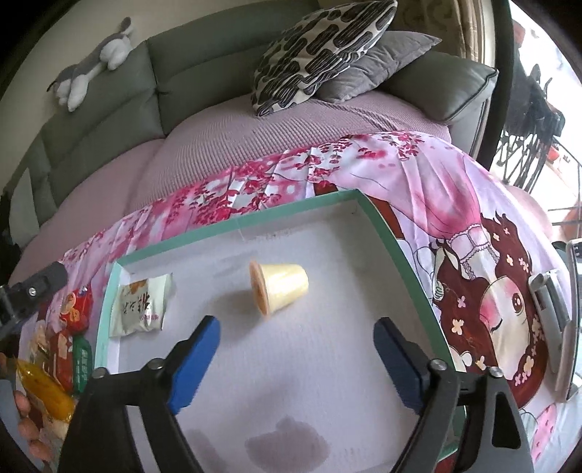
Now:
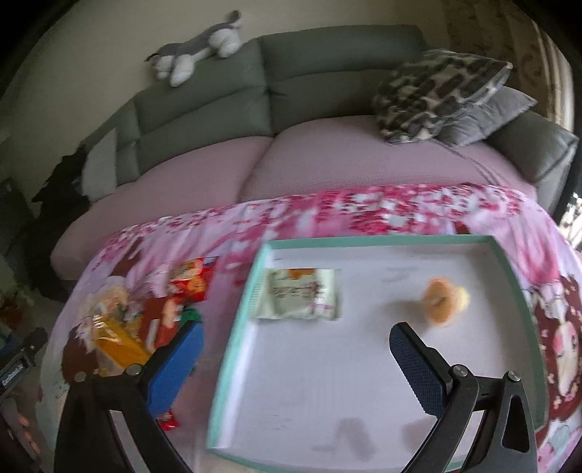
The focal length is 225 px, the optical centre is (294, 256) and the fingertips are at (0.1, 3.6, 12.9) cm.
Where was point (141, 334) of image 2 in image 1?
[51, 368]
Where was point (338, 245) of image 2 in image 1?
[174, 246]
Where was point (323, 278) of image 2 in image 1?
[151, 287]
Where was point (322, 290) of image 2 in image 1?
[148, 301]
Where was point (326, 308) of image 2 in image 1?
[152, 319]
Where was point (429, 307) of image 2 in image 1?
[256, 296]
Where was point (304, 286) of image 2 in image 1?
[138, 299]
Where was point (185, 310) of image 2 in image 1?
[74, 340]
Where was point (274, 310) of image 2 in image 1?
[122, 327]
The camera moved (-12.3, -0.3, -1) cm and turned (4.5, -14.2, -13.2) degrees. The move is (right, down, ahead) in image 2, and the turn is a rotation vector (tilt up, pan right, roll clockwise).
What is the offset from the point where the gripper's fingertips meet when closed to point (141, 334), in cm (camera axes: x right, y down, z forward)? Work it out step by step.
Same point in image 1: (51, 368)
Lens distortion: too large to triangulate
Estimated depth ≈ 18.7 cm
Right of the camera ≈ -16.3 cm
Down from the camera ≈ 8.3 cm
From the fingertips = (right, down, depth) - fingertips = (-16.3, 8.3, 18.7) - (0.1, 3.6, 12.9) = (-16.4, 4.7, 5.8) cm
Is that point where the fingertips would close? no
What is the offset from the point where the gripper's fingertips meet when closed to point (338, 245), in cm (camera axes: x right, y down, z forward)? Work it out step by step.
Same point in image 1: (174, 246)
Lens distortion: too large to triangulate
Estimated depth ≈ 25.2 cm
Right of the camera = (x - centre x) × depth / focal length = (338 - 294) × 25.2 / 225 = 4.9 cm
Down from the camera = (y - centre y) × depth / focal length = (245 - 256) × 25.2 / 225 = -1.2 cm
From the fingertips = (right, down, depth) - fingertips = (4.9, -1.2, 25.2) - (0.1, 3.6, 12.9) = (4.8, -4.8, 12.3) cm
Is that point where the fingertips would close? no
